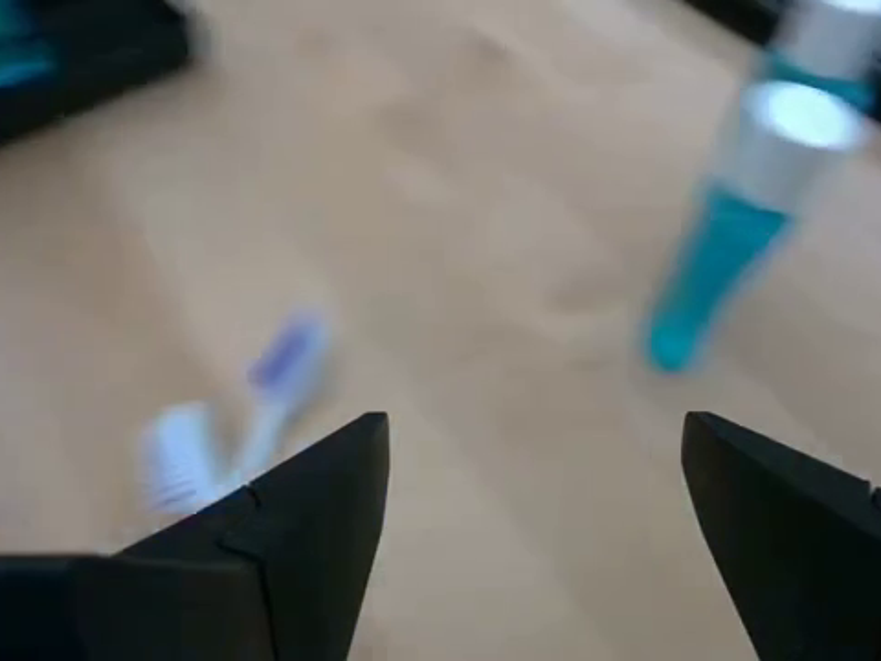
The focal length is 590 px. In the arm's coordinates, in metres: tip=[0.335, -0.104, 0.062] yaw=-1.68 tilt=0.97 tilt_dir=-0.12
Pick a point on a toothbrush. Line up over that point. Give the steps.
Toothbrush: at (188, 485)
Going straight down, the gripper lands at: (513, 538)
Offset right in the image ≈ -0.089 m
Offset up in the image ≈ 0.009 m
Image right, in the arm's axes = (cos(yaw), sin(yaw)) = (cos(-1.68), sin(-1.68)) = (-0.109, -0.994)
Image up, in the arm's axes = (-sin(yaw), cos(yaw)) = (0.994, -0.109)
Move = offset right · image right + offset up · image up = -0.089 · (-0.109, -0.994) + 0.009 · (0.994, -0.109) = (0.019, 0.087) m
Target = tip + move = (0.335, -0.104) + (0.019, 0.087) = (0.354, -0.017) m
Distance to move = √(0.019² + 0.087²) = 0.089 m
Lined up before moving (within 0.02 m)? 0.089 ≥ 0.02, so no
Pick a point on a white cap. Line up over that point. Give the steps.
White cap: at (799, 127)
Going straight down, the gripper lands at: (513, 538)
Offset right in the image ≈ 0.062 m
Offset up in the image ≈ 0.064 m
Image right, in the arm's axes = (cos(yaw), sin(yaw)) = (cos(-1.68), sin(-1.68)) = (-0.109, -0.994)
Image up, in the arm's axes = (-sin(yaw), cos(yaw)) = (0.994, -0.109)
Move = offset right · image right + offset up · image up = 0.062 · (-0.109, -0.994) + 0.064 · (0.994, -0.109) = (0.057, -0.069) m
Target = tip + move = (0.335, -0.104) + (0.057, -0.069) = (0.392, -0.173) m
Distance to move = √(0.057² + (-0.069)²) = 0.089 m
Lined up before moving (within 0.02 m)? 0.089 ≥ 0.02, so no
